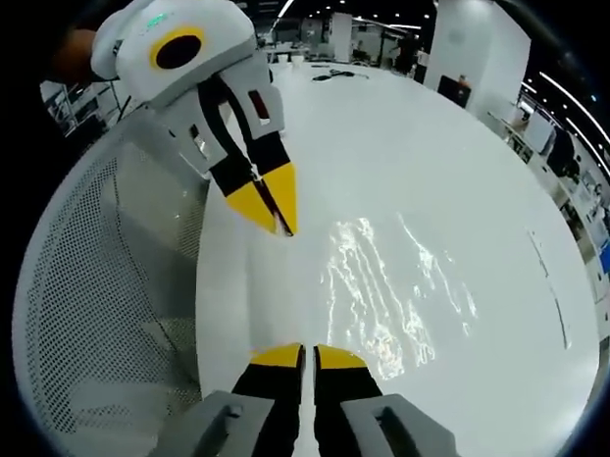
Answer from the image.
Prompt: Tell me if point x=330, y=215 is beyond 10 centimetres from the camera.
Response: Yes.

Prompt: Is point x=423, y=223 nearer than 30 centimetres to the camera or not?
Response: Yes.

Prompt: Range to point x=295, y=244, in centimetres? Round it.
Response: 21 centimetres.

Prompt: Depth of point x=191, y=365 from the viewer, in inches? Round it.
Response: 6 inches.

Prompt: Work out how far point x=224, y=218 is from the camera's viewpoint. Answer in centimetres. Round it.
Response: 23 centimetres.

